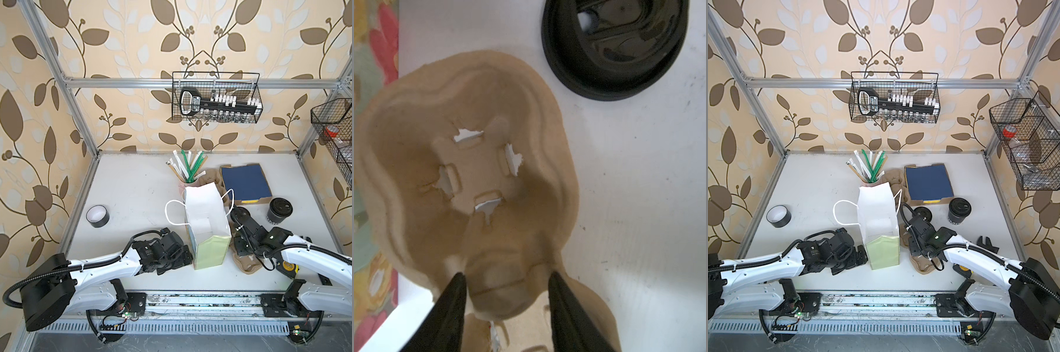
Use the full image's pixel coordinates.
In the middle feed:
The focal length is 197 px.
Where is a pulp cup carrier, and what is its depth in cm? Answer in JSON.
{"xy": [469, 170], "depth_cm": 13.8}
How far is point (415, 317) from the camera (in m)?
0.147
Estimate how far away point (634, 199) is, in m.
0.136
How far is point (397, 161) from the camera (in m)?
0.109
